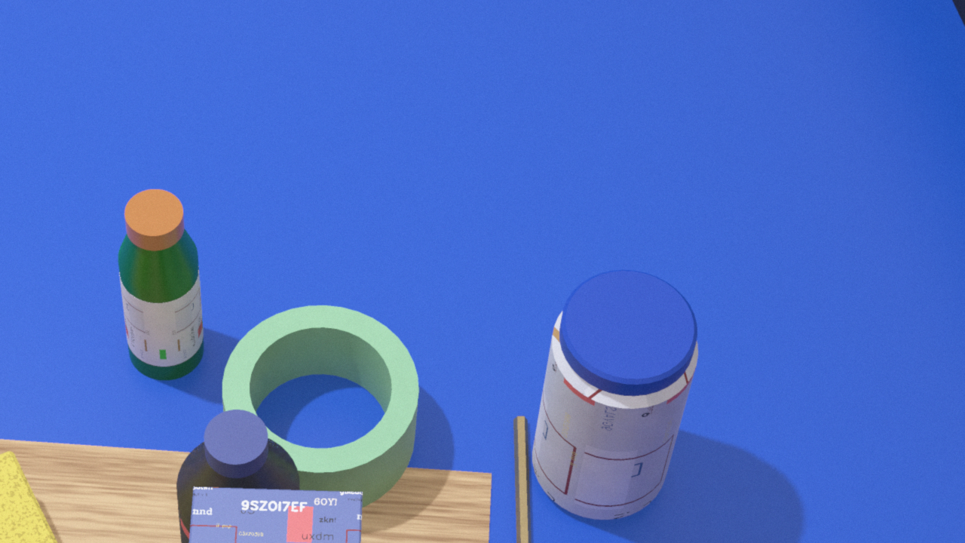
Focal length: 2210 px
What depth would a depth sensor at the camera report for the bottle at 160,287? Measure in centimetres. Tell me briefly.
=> 116.0 cm, roughly.
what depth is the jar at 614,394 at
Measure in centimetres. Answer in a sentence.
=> The jar at 614,394 sits about 109.8 cm away.
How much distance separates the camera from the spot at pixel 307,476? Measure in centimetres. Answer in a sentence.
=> It's 115.6 cm away.
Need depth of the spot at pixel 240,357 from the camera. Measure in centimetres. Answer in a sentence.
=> It's 118.9 cm away.
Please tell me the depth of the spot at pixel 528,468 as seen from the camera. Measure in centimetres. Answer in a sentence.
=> The depth is 121.3 cm.
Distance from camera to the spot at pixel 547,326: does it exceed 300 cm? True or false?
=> False
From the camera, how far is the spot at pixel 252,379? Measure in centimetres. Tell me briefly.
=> Somewhere near 119.3 cm.
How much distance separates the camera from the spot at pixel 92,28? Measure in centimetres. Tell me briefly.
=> 137.7 cm, roughly.
